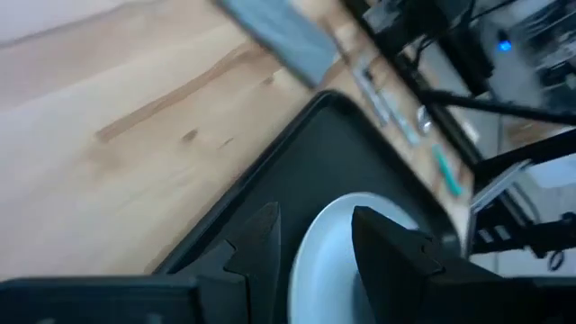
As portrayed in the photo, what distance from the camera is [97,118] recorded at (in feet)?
0.820

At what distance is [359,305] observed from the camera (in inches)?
13.16

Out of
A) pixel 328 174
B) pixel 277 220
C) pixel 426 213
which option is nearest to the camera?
pixel 277 220

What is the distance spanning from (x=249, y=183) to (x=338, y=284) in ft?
0.505

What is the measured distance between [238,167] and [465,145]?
577 mm

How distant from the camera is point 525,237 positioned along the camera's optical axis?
0.684 metres

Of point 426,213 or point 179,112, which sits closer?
point 179,112

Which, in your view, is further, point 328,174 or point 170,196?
point 328,174

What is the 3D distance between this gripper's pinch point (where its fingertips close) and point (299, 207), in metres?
0.233

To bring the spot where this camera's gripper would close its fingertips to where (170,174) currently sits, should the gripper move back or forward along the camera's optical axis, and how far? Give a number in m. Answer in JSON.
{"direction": "forward", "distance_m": 0.160}

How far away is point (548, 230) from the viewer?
2.198ft

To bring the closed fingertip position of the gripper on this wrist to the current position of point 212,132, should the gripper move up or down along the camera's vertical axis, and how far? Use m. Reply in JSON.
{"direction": "up", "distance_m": 0.054}

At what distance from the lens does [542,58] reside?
12.453ft

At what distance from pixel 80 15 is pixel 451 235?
57.2 cm

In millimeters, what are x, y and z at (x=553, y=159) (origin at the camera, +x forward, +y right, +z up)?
(579, 529, 11)

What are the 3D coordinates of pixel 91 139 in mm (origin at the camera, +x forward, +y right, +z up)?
(241, -166, 21)

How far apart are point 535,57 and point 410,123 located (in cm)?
462.6

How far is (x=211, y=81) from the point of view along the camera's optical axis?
0.335 m

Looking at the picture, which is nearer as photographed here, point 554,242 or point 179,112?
point 179,112

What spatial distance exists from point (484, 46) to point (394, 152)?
0.577 meters

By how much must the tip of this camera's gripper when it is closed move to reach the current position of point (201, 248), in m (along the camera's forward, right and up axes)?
(0.147, -0.089, -0.055)

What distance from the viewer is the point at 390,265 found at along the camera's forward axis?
74 mm

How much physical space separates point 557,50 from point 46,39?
518.4 cm

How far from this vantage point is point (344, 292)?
329mm

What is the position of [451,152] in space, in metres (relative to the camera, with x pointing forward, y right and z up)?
(0.646, 0.359, 0.028)

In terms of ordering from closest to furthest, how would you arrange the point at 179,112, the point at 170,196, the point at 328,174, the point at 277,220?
the point at 277,220 < the point at 170,196 < the point at 179,112 < the point at 328,174

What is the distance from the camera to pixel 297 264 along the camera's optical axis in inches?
11.39
